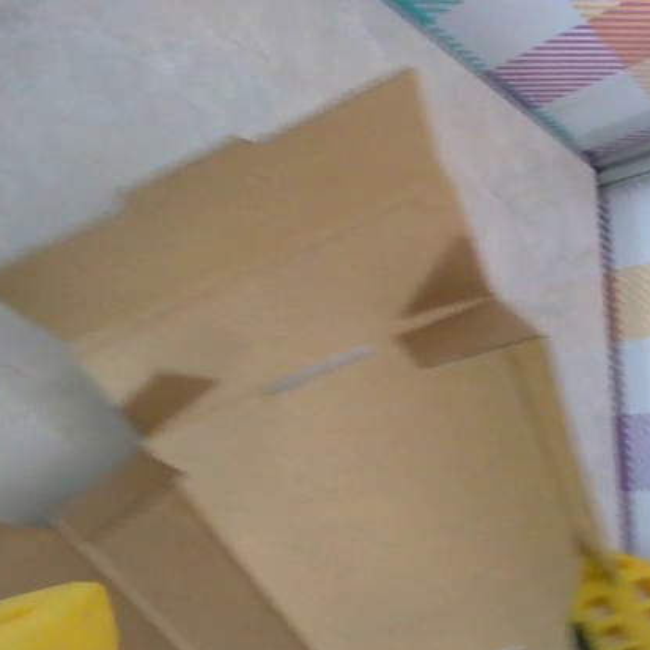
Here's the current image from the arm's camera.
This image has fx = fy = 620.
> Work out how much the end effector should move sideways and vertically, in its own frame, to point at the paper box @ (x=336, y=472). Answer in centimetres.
Left: 2.7 centimetres, down: 6.4 centimetres.
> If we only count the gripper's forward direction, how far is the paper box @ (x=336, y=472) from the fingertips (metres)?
0.130 metres.
